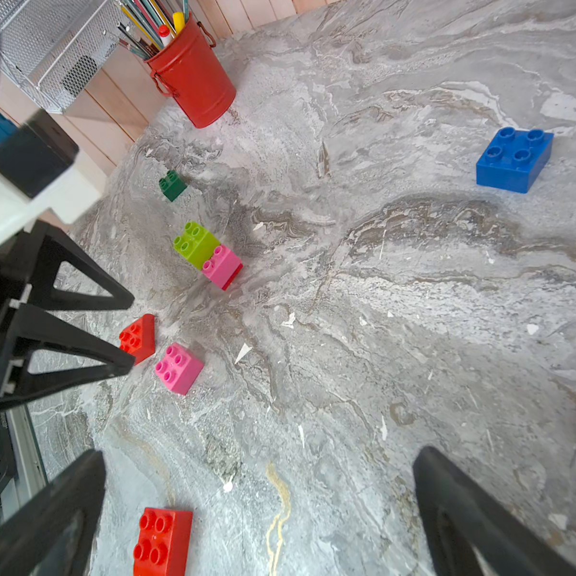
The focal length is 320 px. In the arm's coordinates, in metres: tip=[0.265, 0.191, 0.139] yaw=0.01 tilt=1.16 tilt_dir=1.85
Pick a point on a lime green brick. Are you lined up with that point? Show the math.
Lime green brick: pixel (195, 245)
Going straight down, the gripper lands at: (379, 498)
Error right in the image ≈ -0.115 m
Error up in the image ≈ 0.185 m
Image right, in the arm's axes = (cos(yaw), sin(yaw)) = (cos(0.01), sin(0.01)) = (1.000, 0.010)
Image up, in the arm's axes = (-sin(yaw), cos(yaw)) = (-0.010, 1.000)
Move = error right × image right + error up × image up = -0.115 × (1.000, 0.010) + 0.185 × (-0.010, 1.000) = (-0.117, 0.184) m
New position = tip + move = (0.265, 0.191) + (-0.117, 0.184) = (0.148, 0.375) m
Distance to move = √((-0.117)² + 0.184²) = 0.218 m
Lined up (within 0.02 m)? 0.218 ≥ 0.02, so no
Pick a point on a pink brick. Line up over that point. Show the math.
Pink brick: pixel (179, 368)
Going straight down, the gripper lands at: (379, 498)
Error right in the image ≈ -0.155 m
Error up in the image ≈ 0.096 m
Image right, in the arm's axes = (cos(yaw), sin(yaw)) = (cos(0.01), sin(0.01)) = (1.000, 0.010)
Image up, in the arm's axes = (-sin(yaw), cos(yaw)) = (-0.010, 1.000)
Move = error right × image right + error up × image up = -0.155 × (1.000, 0.010) + 0.096 × (-0.010, 1.000) = (-0.156, 0.094) m
New position = tip + move = (0.265, 0.191) + (-0.156, 0.094) = (0.109, 0.285) m
Distance to move = √((-0.156)² + 0.094²) = 0.182 m
Lined up before the move (within 0.02 m)? 0.182 ≥ 0.02, so no
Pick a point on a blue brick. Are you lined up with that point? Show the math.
Blue brick: pixel (515, 157)
Going straight down, the gripper lands at: (379, 498)
Error right in the image ≈ 0.131 m
Error up in the image ≈ 0.176 m
Image right, in the arm's axes = (cos(yaw), sin(yaw)) = (cos(0.01), sin(0.01)) = (1.000, 0.010)
Image up, in the arm's axes = (-sin(yaw), cos(yaw)) = (-0.010, 1.000)
Move = error right × image right + error up × image up = 0.131 × (1.000, 0.010) + 0.176 × (-0.010, 1.000) = (0.129, 0.177) m
New position = tip + move = (0.265, 0.191) + (0.129, 0.177) = (0.394, 0.368) m
Distance to move = √(0.129² + 0.177²) = 0.219 m
Lined up (within 0.02 m)? 0.219 ≥ 0.02, so no
